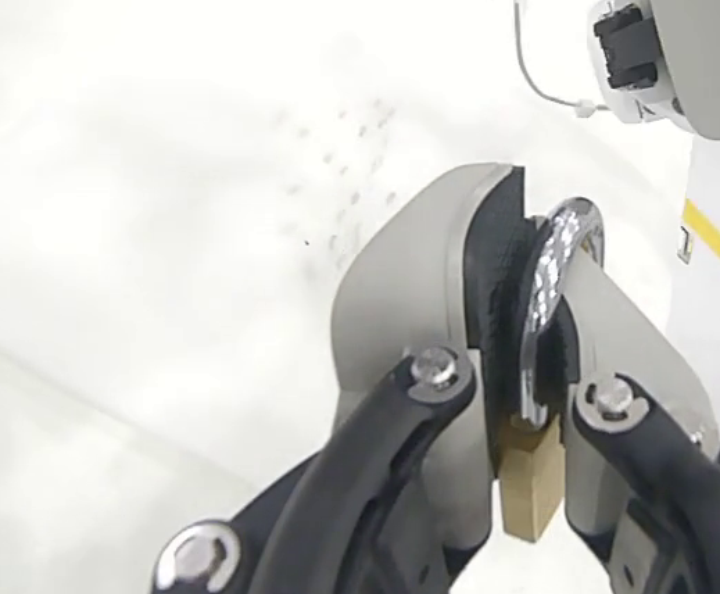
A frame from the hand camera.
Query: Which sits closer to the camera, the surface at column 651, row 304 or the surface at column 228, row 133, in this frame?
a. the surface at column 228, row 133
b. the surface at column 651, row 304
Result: a
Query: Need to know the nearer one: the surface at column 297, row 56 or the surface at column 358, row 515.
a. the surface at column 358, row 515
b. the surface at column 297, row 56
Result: a
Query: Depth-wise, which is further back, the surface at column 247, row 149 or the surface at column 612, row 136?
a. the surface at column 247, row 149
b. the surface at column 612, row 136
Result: b
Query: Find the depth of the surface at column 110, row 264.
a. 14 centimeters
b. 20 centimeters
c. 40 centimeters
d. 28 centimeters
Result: d
